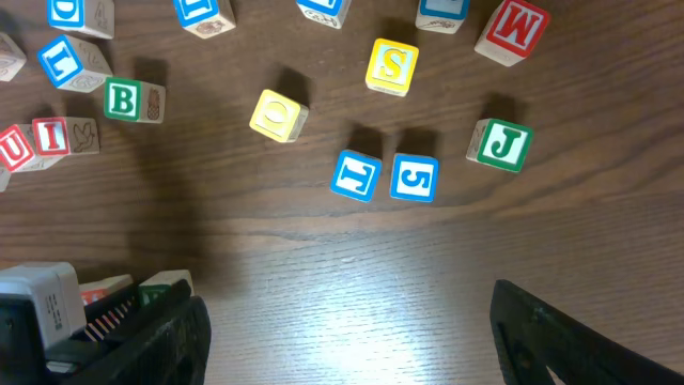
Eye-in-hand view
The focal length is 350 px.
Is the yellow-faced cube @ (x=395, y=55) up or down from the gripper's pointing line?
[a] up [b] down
[a] up
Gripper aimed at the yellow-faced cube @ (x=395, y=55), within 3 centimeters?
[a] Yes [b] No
[b] No
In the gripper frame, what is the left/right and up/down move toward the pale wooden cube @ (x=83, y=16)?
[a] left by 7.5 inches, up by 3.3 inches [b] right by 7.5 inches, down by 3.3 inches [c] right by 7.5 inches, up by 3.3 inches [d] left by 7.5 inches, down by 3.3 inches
[a] left by 7.5 inches, up by 3.3 inches
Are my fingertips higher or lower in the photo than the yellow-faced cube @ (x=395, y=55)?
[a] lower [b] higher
[a] lower
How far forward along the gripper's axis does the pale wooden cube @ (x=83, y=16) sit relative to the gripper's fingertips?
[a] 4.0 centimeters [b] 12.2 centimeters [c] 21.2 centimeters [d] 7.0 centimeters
[c] 21.2 centimeters
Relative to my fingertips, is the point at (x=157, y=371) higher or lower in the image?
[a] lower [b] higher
[a] lower
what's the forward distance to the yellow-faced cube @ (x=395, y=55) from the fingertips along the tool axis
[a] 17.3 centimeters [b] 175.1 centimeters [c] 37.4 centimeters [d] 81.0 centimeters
[a] 17.3 centimeters
